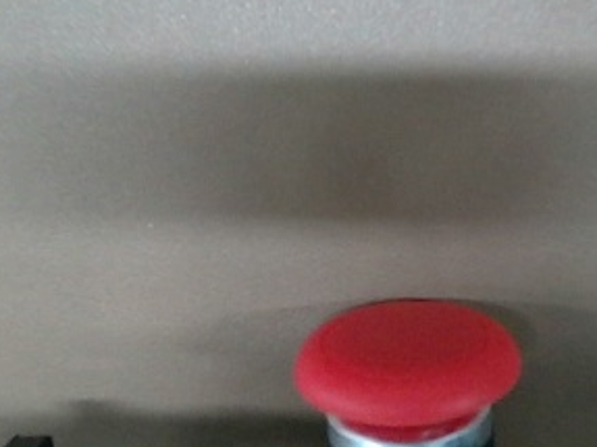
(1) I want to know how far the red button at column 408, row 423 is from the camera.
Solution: 5.1 in
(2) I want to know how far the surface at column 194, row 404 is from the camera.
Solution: 6.5 in
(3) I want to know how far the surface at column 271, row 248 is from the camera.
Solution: 6.2 in
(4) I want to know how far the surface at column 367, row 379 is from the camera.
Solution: 5.2 in
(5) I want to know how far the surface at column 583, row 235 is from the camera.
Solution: 6.0 in
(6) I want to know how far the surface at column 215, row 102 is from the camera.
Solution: 5.9 in
